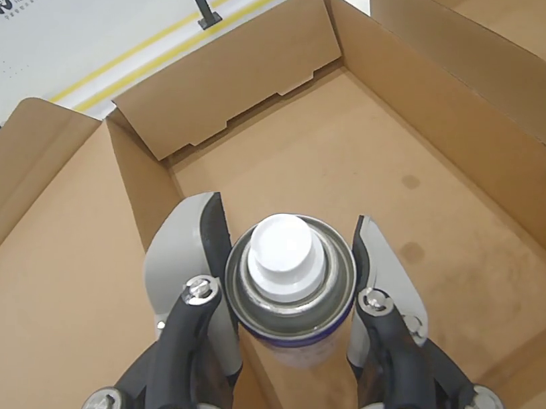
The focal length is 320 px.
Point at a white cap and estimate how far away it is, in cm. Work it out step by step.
Location: (286, 252)
Edge pixels: (286, 214), (286, 302)
Apparent size = 302 - 214 = 88 px
Actual size: about 2.7 cm
Depth = focal length * actual size / apparent size = 320 * 2.7 / 88 = 9.8 cm
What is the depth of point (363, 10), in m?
0.358
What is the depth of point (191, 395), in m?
0.070
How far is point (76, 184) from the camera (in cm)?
25.7
